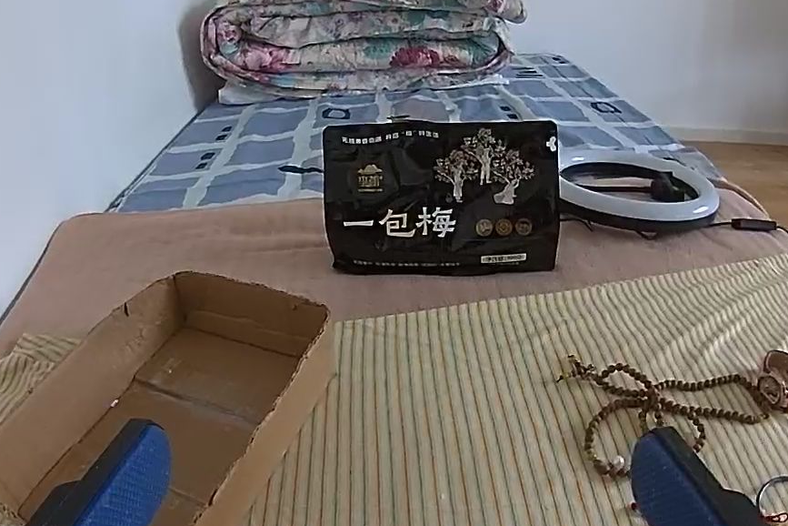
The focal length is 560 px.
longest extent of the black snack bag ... 23 centimeters
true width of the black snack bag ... 15 centimeters
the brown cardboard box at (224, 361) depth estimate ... 46 centimeters
